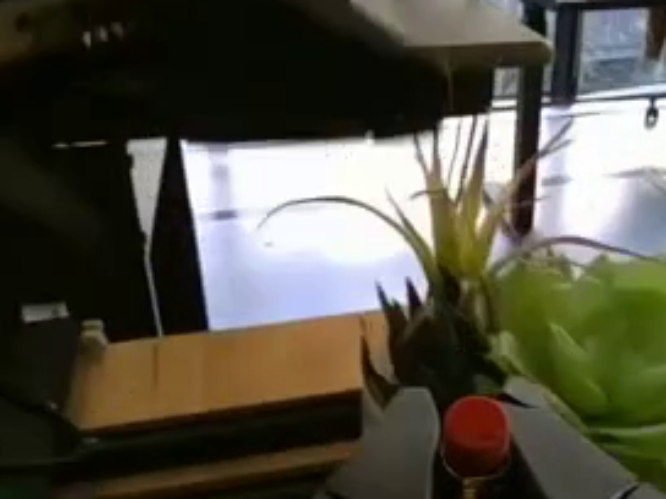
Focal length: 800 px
Q: How far from pixel (182, 463) is the pencil @ (468, 487)? Report lengths in millimetres.
A: 340
Q: How far from pixel (307, 248) is pixel (28, 402)? Report lengths in millimetres.
A: 2063
Q: How far from pixel (493, 57) is pixel (576, 81)? Report lengths in millimetres.
A: 3015
